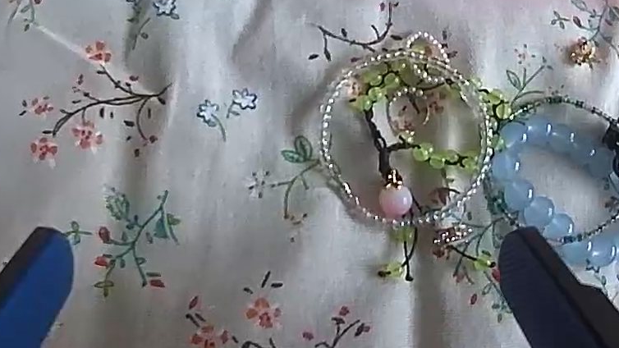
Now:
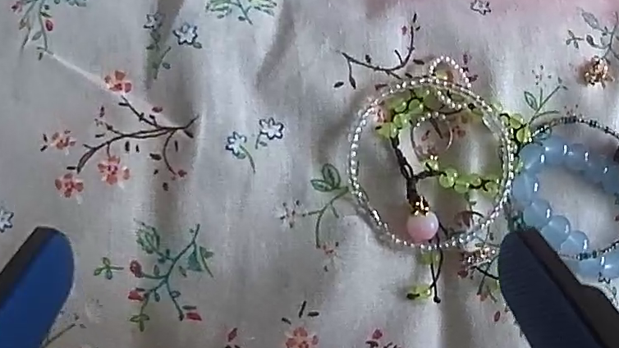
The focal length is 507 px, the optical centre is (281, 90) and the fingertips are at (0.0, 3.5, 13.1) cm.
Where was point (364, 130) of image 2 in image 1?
[336, 102]
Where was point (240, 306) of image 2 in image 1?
[204, 275]
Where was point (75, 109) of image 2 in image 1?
[55, 77]
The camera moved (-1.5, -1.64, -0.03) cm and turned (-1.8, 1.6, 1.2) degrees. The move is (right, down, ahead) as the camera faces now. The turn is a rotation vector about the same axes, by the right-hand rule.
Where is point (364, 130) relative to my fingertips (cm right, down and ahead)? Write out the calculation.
Same point in image 1: (336, 102)
Lens distortion: small
Corrected for the turn = (336, 102) rotated by (1.8, -1.6, -1.2) degrees = (322, 85)
Disparity in y = 85 − 130 = -45 px
Pixels from centre = 85 − 90 = -5 px
Depth = (focal length × move down − pixels from centre × move ahead) / disparity = (507 × (-1.64) − (-5) × (-0.03)) / (-45) = (-831.48 − 0.15) / (-45) = -831.63 / (-45) = 18.5 cm
Right of the camera = (x − centre x) × depth / focal length = (364 − 281) × 18.5 / 507 = 3.0 cm
Down from the camera = (y − centre y) × depth / focal length = (130 − 90) × 18.5 / 507 = 1.5 cm
From the fingertips = (right, down, depth) − fingertips = (3.0, 1.5, 18.5) − (0.0, 3.5, 13.1) = (3.0, -2.0, 5.4) cm
If I closed now, would that point be between the fingertips? no
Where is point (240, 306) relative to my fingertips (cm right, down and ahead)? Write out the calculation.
Same point in image 1: (204, 275)
Lens distortion: large, but it has little effect on this depth
Corrected for the turn = (204, 275) rotated by (1.8, -1.6, -1.2) degrees = (194, 260)
Disparity in x = 194 − 240 = -46 px
Pixels from centre = 194 − 281 = -87 px
Depth = (focal length × move right − pixels from centre × move ahead) / disparity = (507 × (-1.5) − (-87) × (-0.03)) / (-46) = (-760.5 − 2.61) / (-46) = -763.11 / (-46) = 16.6 cm
Right of the camera ≈ -1.4 cm
Down from the camera ≈ 7.6 cm
From the fingertips = (right, down, depth) − fingertips = (-1.4, 7.6, 16.6) − (0.0, 3.5, 13.1) = (-1.4, 4.1, 3.5) cm
If I closed now, would that point be between the fingertips? no
